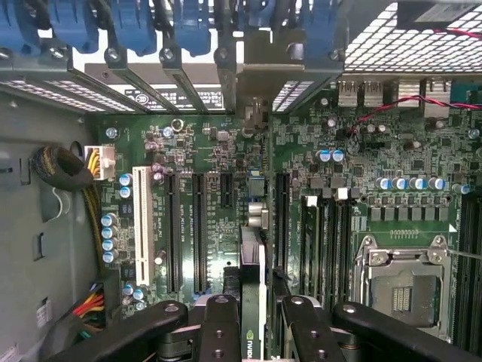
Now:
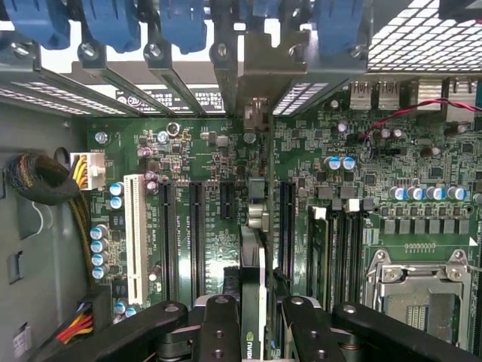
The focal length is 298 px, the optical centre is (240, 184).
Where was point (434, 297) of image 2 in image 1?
[417, 279]
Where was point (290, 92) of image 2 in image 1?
[282, 89]
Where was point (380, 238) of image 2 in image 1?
[368, 225]
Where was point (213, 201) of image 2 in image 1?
[214, 191]
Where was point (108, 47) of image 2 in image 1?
[129, 51]
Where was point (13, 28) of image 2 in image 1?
[51, 35]
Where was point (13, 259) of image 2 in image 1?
[36, 239]
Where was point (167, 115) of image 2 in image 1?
[172, 112]
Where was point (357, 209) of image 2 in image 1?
[345, 197]
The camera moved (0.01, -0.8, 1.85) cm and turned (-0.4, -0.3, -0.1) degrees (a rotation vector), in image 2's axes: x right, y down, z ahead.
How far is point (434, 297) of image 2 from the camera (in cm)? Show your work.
In image 1: (417, 279)
Lens distortion: small
Corrected for the turn = (417, 279) rotated by (0.4, 0.3, 0.1) degrees = (419, 277)
Shift in y = 277 - 297 = -20 px
Pixels from centre = 277 - 184 = 93 px
Depth = (focal length * move down - pixels from centre * move ahead) / shift = (298 * (-0.8) - 93 * 1.85) / (-20) = (-238.4 - 172.05) / (-20) = -410.45 / (-20) = 20.5 cm
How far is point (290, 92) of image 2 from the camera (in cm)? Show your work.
In image 1: (282, 89)
Lens distortion: small
Corrected for the turn = (282, 89) rotated by (0.4, 0.3, 0.1) degrees = (284, 87)
Shift in x = 284 - 290 = -6 px, too small to triangulate
Depth: about 12.3 cm
